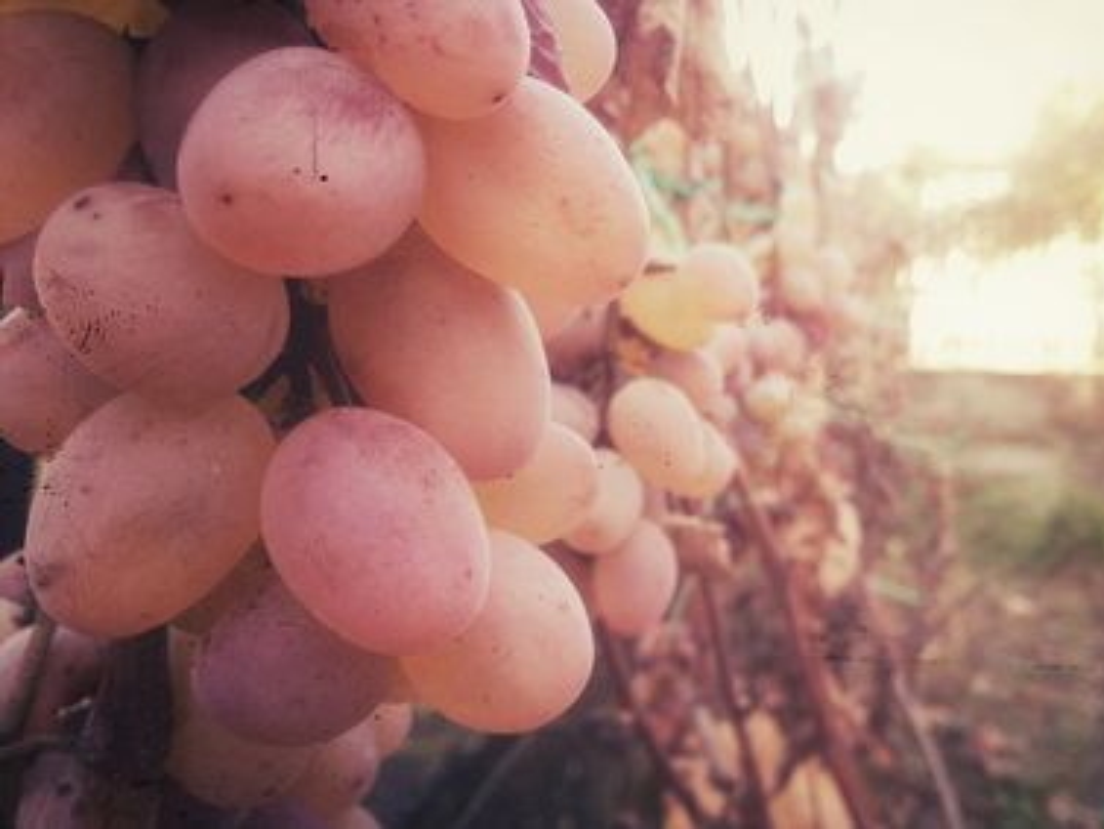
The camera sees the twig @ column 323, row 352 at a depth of 14.9 centimetres.
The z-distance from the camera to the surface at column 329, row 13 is 13.7 centimetres.
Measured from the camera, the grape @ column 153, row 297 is 13.4 centimetres away.
